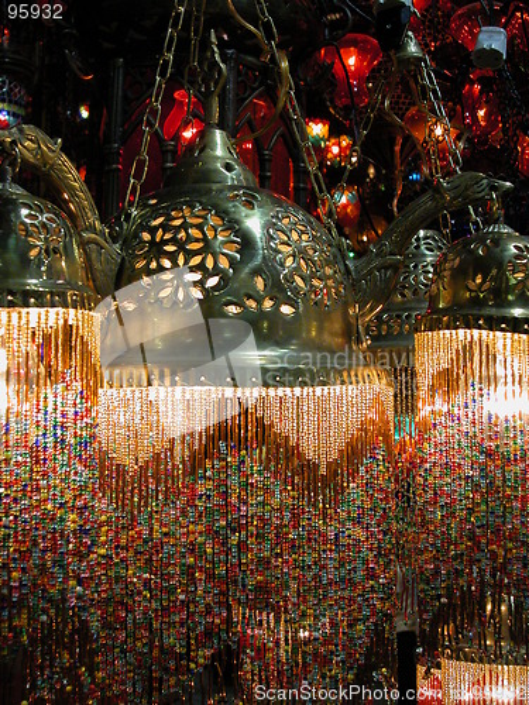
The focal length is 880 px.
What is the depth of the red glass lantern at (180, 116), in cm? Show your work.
Opposite edges: (183, 89), (183, 144)
Real size ~ 17.9 cm
Size in pixels = 144 - 89 = 55 px
Distance = focal length * real size / size in pixels = 880 * 17.9 / 55 = 286.4 cm
